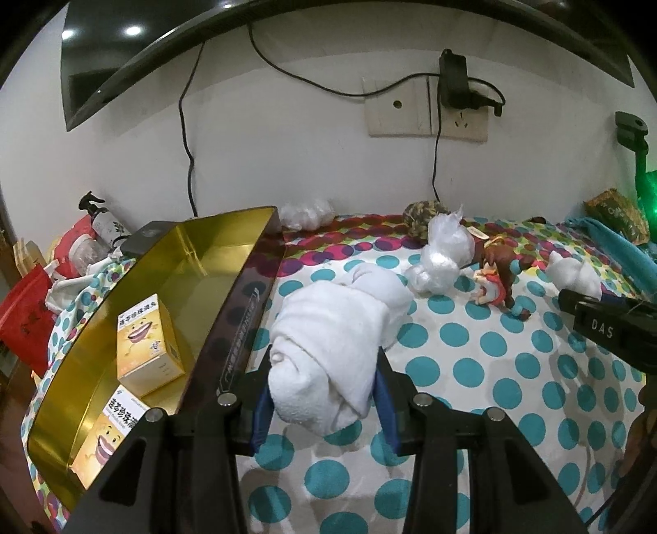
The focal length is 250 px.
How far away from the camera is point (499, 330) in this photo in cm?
17.0

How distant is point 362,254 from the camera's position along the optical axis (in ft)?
0.915

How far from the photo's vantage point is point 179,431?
0.061 metres

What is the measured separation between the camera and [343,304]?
4.27 inches

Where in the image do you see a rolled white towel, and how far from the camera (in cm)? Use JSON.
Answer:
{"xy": [337, 329], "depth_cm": 9.8}

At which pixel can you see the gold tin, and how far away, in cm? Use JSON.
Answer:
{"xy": [193, 255], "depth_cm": 32.2}

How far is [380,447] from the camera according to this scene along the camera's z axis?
12.1 cm

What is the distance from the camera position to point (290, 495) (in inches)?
4.06

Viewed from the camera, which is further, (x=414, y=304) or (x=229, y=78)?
(x=229, y=78)

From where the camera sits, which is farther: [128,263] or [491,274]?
[128,263]

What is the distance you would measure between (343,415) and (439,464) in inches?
2.02

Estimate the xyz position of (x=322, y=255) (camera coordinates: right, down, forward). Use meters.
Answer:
(-0.003, -0.032, 0.288)

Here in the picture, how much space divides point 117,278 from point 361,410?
0.429 metres

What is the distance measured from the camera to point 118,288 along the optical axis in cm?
19.9

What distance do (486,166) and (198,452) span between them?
413 mm

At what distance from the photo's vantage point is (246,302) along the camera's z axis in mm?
185

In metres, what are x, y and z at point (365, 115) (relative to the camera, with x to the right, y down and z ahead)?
(0.053, -0.220, 0.274)

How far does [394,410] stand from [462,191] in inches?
13.83

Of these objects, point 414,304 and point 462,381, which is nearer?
point 462,381
